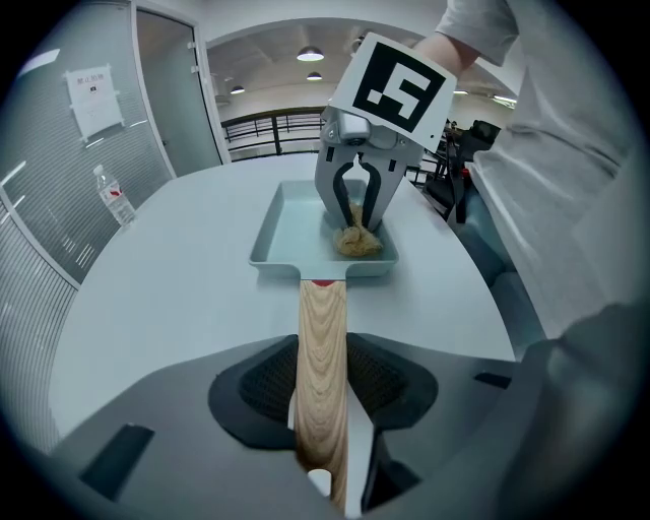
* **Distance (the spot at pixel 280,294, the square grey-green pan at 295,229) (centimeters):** 11.1
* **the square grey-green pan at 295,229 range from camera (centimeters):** 23.6
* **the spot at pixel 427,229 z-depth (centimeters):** 23.8
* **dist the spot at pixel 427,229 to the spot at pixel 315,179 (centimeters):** 21.2
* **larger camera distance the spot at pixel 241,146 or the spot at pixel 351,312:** spot at pixel 241,146
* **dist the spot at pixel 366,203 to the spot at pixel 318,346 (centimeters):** 16.9
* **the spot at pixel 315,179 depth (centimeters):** 16.2
